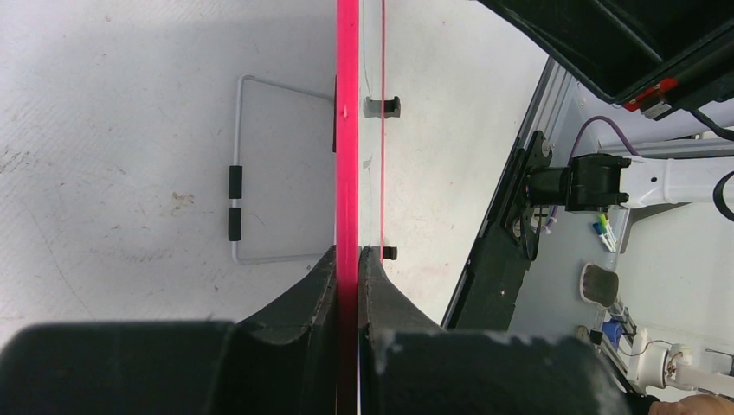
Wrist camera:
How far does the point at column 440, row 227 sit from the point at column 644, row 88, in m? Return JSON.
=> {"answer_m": 0.335}
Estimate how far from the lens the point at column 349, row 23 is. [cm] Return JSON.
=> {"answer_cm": 10.4}
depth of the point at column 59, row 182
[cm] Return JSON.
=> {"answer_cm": 23.0}
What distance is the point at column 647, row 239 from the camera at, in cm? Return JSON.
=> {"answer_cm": 236.5}
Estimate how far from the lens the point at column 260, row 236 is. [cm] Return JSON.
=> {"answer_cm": 32.1}
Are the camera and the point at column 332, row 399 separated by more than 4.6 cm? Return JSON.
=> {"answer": true}
